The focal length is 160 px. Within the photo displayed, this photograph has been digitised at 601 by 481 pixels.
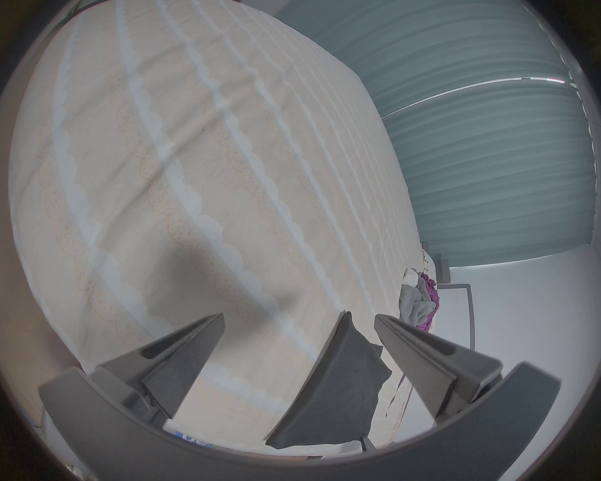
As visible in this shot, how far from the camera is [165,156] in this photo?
0.094 m

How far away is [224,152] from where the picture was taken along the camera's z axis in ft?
0.432

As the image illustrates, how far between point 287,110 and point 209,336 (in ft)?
0.894

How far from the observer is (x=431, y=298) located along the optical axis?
1.760ft

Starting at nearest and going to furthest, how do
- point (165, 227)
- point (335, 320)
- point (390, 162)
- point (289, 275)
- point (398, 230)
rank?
1. point (165, 227)
2. point (289, 275)
3. point (335, 320)
4. point (398, 230)
5. point (390, 162)

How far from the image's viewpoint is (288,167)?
0.614 feet

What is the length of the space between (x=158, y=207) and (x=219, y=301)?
84 mm

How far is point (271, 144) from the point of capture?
0.563 feet

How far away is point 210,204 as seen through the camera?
12.0 cm

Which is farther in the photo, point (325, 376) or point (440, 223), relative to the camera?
point (440, 223)

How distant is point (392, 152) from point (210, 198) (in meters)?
1.150

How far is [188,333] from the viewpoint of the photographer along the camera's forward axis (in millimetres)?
63

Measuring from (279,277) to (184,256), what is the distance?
9.0 cm

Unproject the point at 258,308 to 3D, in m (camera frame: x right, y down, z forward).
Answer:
(-0.038, 0.062, 0.140)

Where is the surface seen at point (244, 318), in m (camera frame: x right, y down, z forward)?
(-0.048, 0.068, 0.129)

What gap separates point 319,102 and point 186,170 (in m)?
0.307

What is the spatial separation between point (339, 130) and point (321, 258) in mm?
289

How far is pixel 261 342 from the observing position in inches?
5.38

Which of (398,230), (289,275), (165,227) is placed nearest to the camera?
(165,227)

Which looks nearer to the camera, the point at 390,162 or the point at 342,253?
the point at 342,253

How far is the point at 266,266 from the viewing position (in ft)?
0.501

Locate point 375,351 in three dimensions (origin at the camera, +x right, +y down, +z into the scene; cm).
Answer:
(15.5, 22.9, 27.8)

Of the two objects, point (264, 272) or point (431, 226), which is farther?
point (431, 226)
